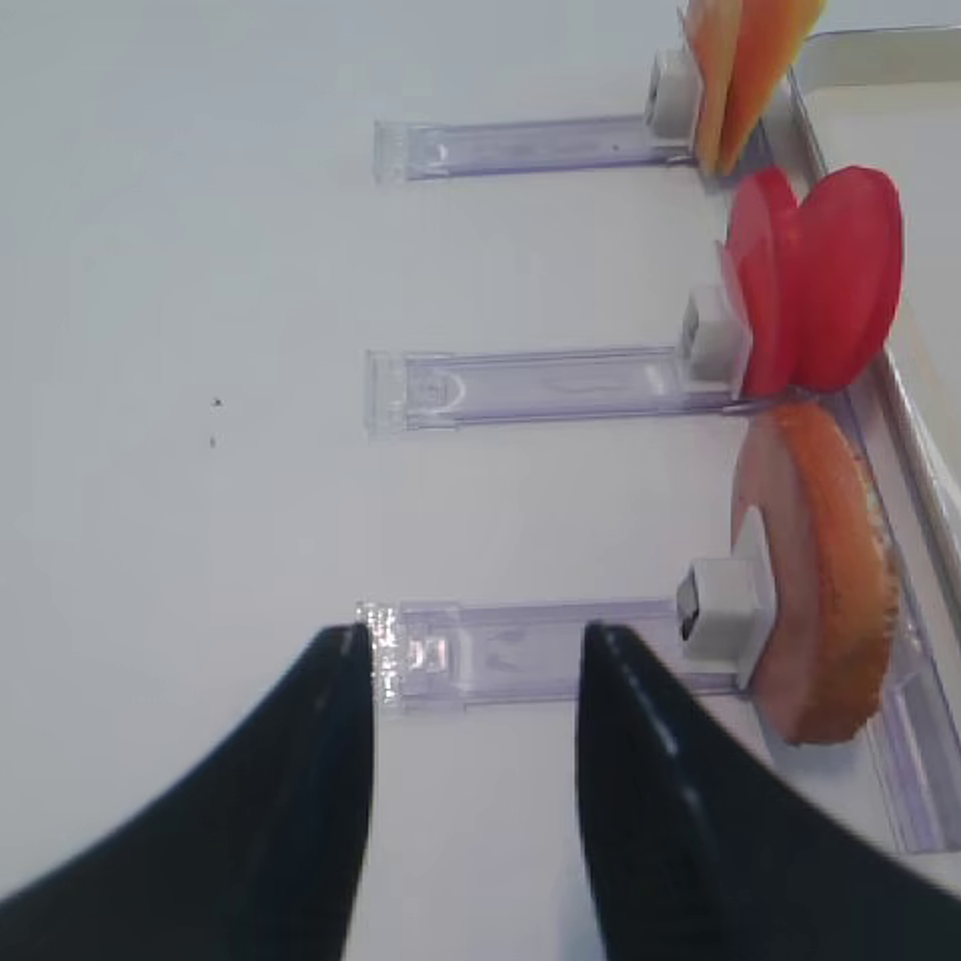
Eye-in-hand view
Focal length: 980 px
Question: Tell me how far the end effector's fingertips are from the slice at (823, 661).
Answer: 15.2 centimetres

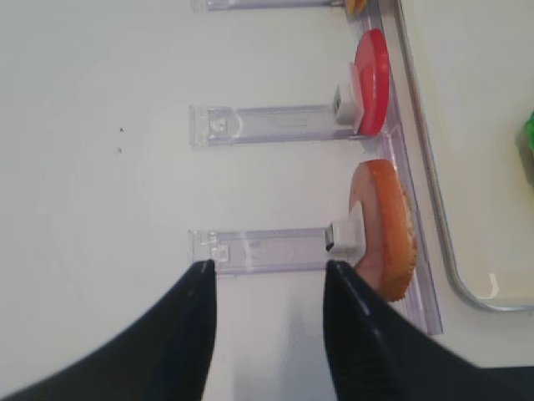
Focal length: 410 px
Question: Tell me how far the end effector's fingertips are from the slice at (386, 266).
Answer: 13.3 centimetres

